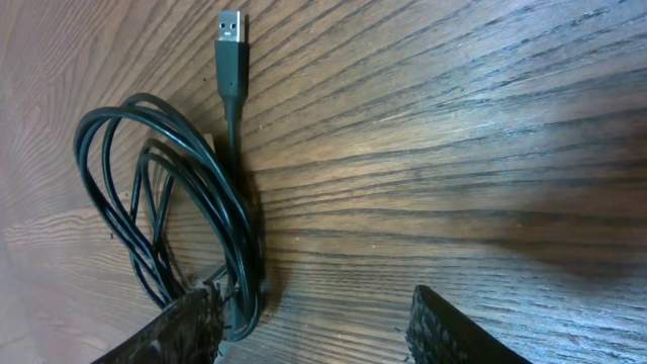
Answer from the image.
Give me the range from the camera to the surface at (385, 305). 13.5 centimetres
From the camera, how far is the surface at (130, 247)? 23.2 centimetres
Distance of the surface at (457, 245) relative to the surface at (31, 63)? 44.9 centimetres
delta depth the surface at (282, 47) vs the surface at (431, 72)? 3.4 centimetres
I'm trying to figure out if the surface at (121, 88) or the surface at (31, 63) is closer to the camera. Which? the surface at (121, 88)
